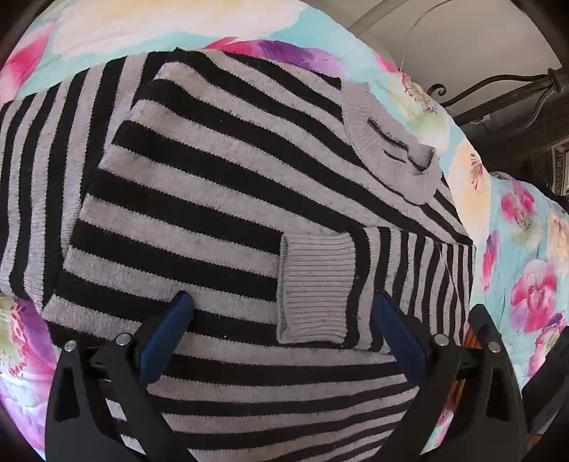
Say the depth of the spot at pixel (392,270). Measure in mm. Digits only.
143
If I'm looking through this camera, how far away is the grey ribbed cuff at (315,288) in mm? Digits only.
116
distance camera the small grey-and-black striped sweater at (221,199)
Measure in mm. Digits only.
97
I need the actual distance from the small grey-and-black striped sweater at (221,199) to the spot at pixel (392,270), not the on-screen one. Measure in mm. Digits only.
126
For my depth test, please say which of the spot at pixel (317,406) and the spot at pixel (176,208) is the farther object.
spot at pixel (317,406)
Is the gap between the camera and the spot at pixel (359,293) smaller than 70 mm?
No
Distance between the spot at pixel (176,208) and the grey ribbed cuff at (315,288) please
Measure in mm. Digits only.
82
